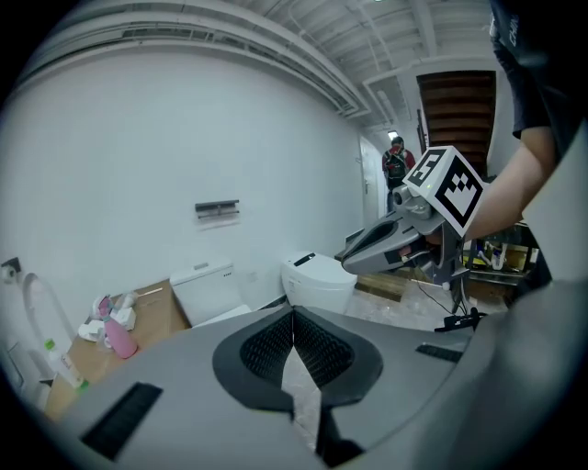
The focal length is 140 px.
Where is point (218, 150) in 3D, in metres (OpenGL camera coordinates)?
(-0.559, 0.638, -0.858)

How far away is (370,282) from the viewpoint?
1423mm

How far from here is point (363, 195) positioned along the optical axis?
2666 millimetres

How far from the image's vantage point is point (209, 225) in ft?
2.929

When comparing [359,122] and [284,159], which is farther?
[359,122]

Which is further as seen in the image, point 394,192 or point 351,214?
point 351,214

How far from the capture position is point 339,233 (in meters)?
2.095

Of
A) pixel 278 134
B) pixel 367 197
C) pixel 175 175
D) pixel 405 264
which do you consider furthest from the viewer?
pixel 367 197

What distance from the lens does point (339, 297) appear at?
3.145ft

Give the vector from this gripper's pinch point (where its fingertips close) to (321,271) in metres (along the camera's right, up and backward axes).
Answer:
(0.208, -0.228, -0.969)

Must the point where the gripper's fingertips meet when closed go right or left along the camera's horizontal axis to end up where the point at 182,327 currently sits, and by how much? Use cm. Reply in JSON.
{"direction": "left", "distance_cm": 55.6}

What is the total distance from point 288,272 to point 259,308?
48.6 cm

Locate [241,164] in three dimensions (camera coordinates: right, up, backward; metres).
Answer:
(-0.419, 0.569, -0.997)

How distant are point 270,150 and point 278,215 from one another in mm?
619

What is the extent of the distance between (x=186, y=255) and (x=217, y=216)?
0.351 metres

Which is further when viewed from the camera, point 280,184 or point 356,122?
point 356,122

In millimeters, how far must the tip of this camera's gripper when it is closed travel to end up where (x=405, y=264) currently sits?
132

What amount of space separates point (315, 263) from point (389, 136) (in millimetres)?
3831

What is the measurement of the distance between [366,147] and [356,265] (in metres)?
3.646

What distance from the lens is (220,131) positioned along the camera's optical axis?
84.1cm

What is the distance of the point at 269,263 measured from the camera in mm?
1275

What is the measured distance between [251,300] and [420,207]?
132.8 centimetres

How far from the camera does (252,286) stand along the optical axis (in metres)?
1.167

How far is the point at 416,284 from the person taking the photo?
1.322 metres

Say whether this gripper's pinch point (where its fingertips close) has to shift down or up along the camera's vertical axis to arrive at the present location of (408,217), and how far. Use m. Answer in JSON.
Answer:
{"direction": "up", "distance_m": 0.077}

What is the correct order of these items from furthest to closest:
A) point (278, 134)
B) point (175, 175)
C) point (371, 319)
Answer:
point (278, 134), point (371, 319), point (175, 175)

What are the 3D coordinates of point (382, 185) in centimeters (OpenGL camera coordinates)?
(265.2, 150.7, -362.0)
